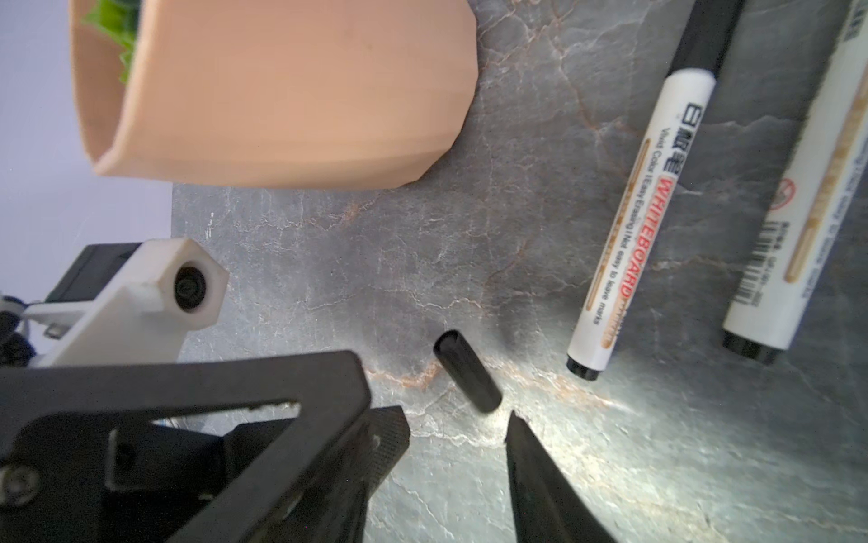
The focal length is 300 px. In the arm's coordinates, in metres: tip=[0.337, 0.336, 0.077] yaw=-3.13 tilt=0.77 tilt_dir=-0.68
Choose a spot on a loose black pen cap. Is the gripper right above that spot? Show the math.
Loose black pen cap: pixel (467, 378)
Spot straight below the gripper: (514, 374)
Error right in the picture ~ -0.022 m
Error up in the picture ~ -0.005 m
Picture right, in the arm's axes = (cos(yaw), sin(yaw)) = (cos(-3.13), sin(-3.13)) = (-1.000, -0.012)
Picture up, in the arm's axes = (-sin(yaw), cos(yaw)) = (0.012, -1.000)
Move = error right * picture right + error up * picture up = -0.022 * (-1.000, -0.012) + (-0.005) * (0.012, -1.000) = (0.022, 0.005) m
Target = tip + move = (0.337, 0.336) + (0.022, 0.005) = (0.359, 0.341) m
Distance to move = sqrt(0.022**2 + 0.005**2) = 0.023 m
Lined up (within 0.02 m)? 0.023 >= 0.02, so no
